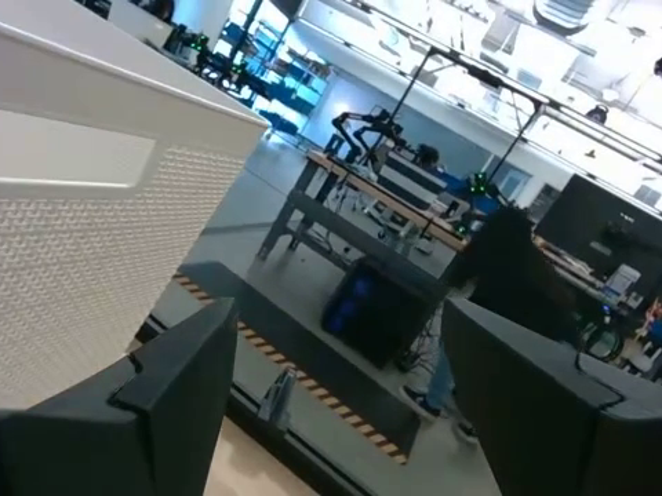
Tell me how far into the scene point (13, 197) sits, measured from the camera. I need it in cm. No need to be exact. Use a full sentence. Point (13, 197) lies at roughly 16 centimetres from the camera.
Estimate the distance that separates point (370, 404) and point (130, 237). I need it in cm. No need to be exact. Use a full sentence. From point (370, 404) to point (130, 237) it is 211 centimetres.
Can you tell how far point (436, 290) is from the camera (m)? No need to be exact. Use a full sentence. Point (436, 290) appears at a camera distance of 2.61 metres.
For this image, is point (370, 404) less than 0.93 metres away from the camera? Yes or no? no
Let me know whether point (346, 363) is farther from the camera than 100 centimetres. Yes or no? yes
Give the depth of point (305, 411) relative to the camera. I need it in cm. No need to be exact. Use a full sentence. The distance from the camera to point (305, 411) is 187 centimetres.
